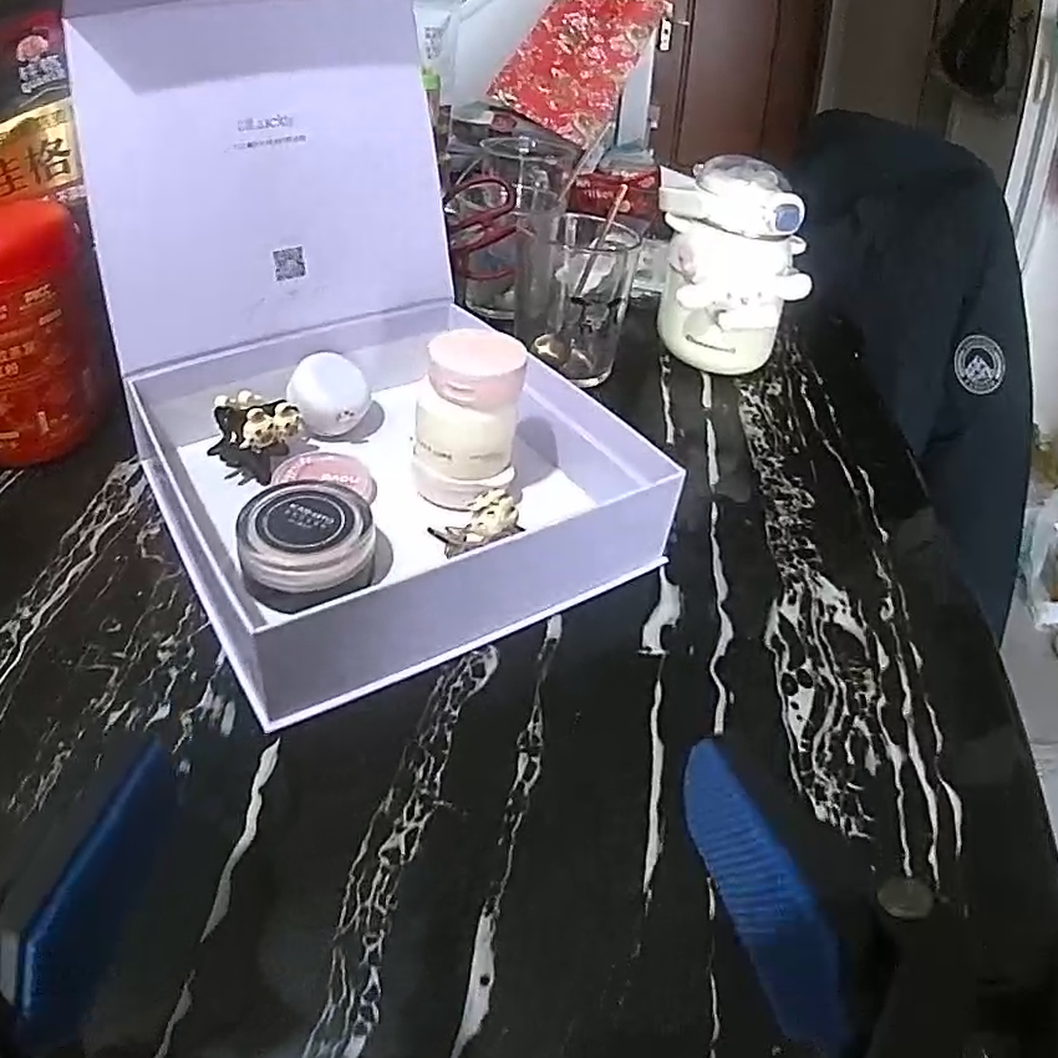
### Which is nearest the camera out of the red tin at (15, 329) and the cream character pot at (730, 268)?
The red tin

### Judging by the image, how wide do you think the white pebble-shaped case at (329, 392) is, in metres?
Approximately 0.046 m

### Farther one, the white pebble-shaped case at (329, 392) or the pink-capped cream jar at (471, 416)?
The white pebble-shaped case

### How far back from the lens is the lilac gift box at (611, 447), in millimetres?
Approximately 409 mm

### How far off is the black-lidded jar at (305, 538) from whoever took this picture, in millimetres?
Approximately 351 mm

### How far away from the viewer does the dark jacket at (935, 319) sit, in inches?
Approximately 21.6 in

